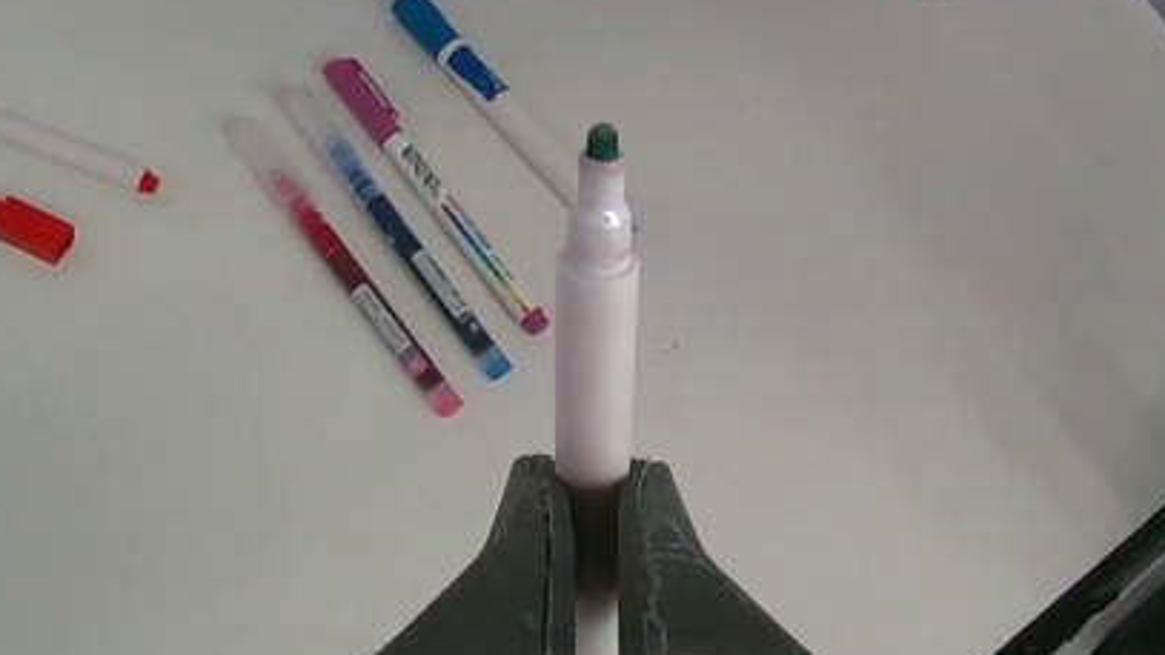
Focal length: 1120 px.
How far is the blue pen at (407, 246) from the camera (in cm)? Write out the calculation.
Physical span ≈ 15.0 cm
Endpoints: (286, 85), (504, 376)
Span in the image = √((504 − 286)² + (376 − 85)²) = 364 px
Depth = focal length × physical span / span in the image = 1120 × 15.0 / 364 = 46.2 cm
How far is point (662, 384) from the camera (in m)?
0.454
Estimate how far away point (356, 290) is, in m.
0.417
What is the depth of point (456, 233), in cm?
44.3
